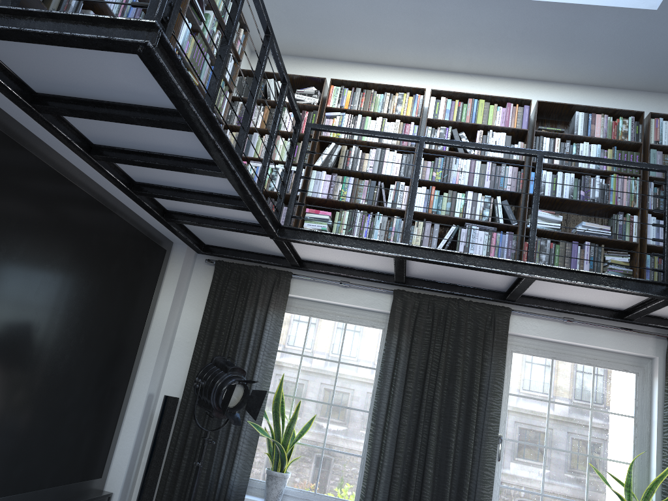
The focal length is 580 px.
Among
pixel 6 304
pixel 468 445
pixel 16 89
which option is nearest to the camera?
pixel 16 89

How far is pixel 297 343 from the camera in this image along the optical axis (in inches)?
194

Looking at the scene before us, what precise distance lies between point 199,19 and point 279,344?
2.65 m

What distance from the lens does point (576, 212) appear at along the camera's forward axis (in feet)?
15.8

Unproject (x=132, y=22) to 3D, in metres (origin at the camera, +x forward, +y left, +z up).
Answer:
(2.01, 0.70, 0.71)

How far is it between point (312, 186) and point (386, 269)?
947mm

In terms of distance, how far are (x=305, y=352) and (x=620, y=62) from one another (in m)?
3.59

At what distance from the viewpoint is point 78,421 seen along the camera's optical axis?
3835mm

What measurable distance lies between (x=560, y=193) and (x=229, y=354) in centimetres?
297

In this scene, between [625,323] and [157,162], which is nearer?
[157,162]

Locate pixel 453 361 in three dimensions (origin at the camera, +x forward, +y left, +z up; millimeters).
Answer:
(4487, -929, -1043)

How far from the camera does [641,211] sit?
462 cm

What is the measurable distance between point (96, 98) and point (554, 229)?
11.4 ft

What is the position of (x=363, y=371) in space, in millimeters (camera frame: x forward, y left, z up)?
(4782, -240, -1193)

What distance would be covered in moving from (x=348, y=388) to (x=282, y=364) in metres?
0.58

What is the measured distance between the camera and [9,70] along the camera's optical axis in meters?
2.52

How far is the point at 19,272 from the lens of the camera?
10.0 ft

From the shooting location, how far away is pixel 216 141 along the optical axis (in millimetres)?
2678

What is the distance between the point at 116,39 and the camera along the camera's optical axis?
1.99 m

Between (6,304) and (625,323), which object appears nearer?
(6,304)

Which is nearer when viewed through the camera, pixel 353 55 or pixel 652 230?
pixel 652 230

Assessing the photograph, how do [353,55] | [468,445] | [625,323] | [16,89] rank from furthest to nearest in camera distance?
[353,55] → [625,323] → [468,445] → [16,89]

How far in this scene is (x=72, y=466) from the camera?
3845mm
